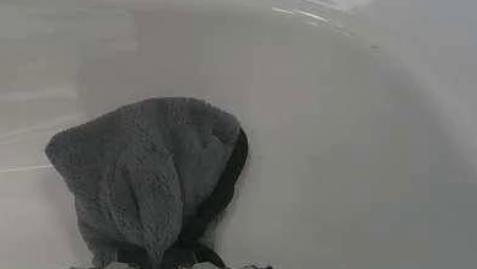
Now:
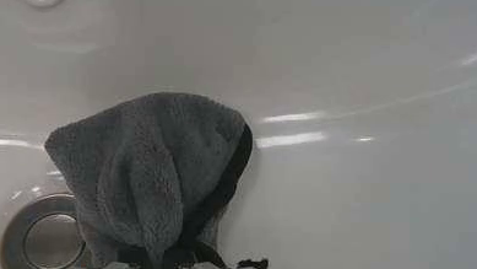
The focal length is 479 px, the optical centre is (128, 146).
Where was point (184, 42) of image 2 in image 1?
[7, 90]
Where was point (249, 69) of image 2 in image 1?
[66, 117]
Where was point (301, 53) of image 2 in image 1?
[107, 106]
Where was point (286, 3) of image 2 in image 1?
[90, 62]
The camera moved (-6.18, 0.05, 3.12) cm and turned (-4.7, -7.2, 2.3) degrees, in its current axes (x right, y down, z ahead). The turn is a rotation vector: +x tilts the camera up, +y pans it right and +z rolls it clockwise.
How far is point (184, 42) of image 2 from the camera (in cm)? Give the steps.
In image 1: (7, 90)
Lens distortion: small
With the camera's turn undone = (7, 90) rotated by (4.7, 7.2, -2.3) degrees = (65, 55)
Parallax in x = 65 - 184 = -119 px
Pixels from centre = 65 - 128 = -63 px
Depth = (focal length · move right - pixels from centre · move ahead) / parallax = (479 · (-6.18) - (-63) · 3.12) / (-119) = (-2960.22 - (-196.56)) / (-119) = -2763.66 / (-119) = 23.2 cm
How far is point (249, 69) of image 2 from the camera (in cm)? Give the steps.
In image 1: (66, 117)
Lens distortion: small
With the camera's turn undone = (66, 117) rotated by (4.7, 7.2, -2.3) degrees = (124, 79)
Parallax in x = 124 - 249 = -125 px
Pixels from centre = 124 - 128 = -4 px
Depth = (focal length · move right - pixels from centre · move ahead) / parallax = (479 · (-6.18) - (-4) · 3.12) / (-125) = (-2960.22 - (-12.48)) / (-125) = -2947.74 / (-125) = 23.6 cm
